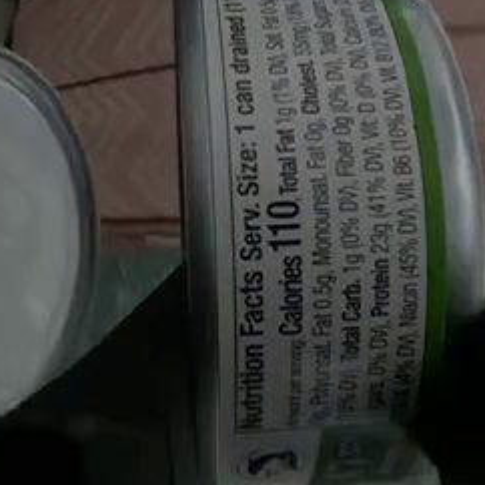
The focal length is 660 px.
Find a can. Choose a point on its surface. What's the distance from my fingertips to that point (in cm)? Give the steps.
Where the fingertips would meet: at (298, 277), depth ≈ 10.9 cm
Can: at (321, 219), depth ≈ 7.5 cm
Ahead = object depth - fingertip depth = 7.5 - 10.9 = -3.4 cm
Right of the fingertips ≈ -0.1 cm
Down from the fingertips ≈ -1.2 cm
Distance = sqrt(ahead^2 + right^2 + down^2) = sqrt((-3.4)^2 + (-0.1)^2 + (-1.2)^2) = 3.6 cm
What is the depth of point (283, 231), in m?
0.07
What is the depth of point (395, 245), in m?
0.08
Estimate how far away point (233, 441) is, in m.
0.08
